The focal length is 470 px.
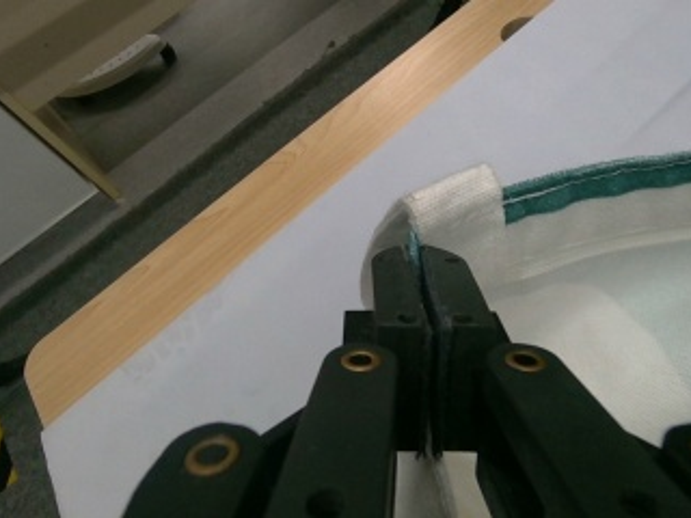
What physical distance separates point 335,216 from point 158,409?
0.187 m

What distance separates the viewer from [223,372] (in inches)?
12.86

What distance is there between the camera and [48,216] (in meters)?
1.284

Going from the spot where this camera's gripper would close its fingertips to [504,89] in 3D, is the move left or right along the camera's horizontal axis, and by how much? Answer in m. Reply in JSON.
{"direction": "right", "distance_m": 0.119}

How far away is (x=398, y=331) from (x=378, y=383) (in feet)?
0.043

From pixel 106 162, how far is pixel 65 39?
1.459ft

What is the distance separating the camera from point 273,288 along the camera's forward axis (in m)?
0.351

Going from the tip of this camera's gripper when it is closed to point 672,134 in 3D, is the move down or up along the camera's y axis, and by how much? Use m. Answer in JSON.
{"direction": "up", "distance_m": 0.097}

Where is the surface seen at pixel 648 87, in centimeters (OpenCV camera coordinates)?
(23.8, -13.5, 35.3)

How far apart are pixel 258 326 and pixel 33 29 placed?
3.530 feet

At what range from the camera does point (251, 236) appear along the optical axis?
40.5 centimetres

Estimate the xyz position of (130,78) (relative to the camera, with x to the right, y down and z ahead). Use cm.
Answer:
(-75.6, -63.6, 167.0)

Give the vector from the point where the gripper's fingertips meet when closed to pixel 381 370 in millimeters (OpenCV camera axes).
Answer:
(-10, 10, -42)

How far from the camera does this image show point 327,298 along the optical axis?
335mm

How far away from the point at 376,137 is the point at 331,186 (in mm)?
78

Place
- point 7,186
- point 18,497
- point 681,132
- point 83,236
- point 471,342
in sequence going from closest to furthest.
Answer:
point 471,342, point 681,132, point 18,497, point 7,186, point 83,236

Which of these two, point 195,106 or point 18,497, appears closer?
point 18,497

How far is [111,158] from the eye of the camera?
147.0cm

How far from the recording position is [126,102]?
5.251ft

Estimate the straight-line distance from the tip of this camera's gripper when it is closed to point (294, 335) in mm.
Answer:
225

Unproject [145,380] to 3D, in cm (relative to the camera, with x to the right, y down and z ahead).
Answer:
(-14.2, 8.7, 33.9)

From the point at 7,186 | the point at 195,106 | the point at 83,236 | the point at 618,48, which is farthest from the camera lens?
the point at 195,106

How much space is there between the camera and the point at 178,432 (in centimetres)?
31.3

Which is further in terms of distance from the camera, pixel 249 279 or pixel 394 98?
pixel 394 98

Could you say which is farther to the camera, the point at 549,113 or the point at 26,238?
the point at 26,238

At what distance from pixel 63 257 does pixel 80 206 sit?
0.492 feet

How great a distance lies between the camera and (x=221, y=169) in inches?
54.15
